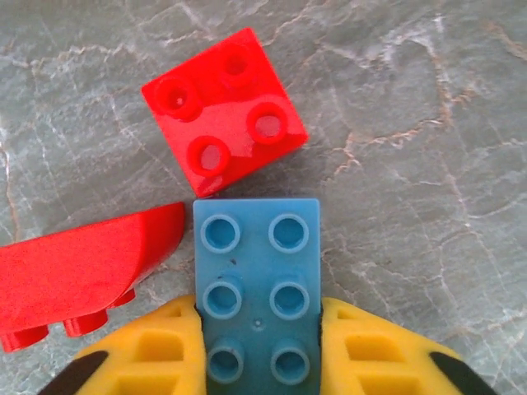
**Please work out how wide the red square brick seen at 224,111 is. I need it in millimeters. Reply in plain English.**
In reality, the red square brick seen at 224,111 is 31 mm wide.

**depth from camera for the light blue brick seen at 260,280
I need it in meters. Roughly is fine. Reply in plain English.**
The light blue brick seen at 260,280 has a depth from the camera of 0.08 m.

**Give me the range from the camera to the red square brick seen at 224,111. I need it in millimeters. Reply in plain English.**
From where the picture was taken, the red square brick seen at 224,111 is about 78 mm away.

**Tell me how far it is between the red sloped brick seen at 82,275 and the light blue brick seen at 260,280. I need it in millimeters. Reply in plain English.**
distance from the red sloped brick seen at 82,275 to the light blue brick seen at 260,280 is roughly 40 mm

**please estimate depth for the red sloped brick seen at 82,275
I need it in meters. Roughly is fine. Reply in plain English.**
The estimated depth of the red sloped brick seen at 82,275 from the camera is 0.07 m.

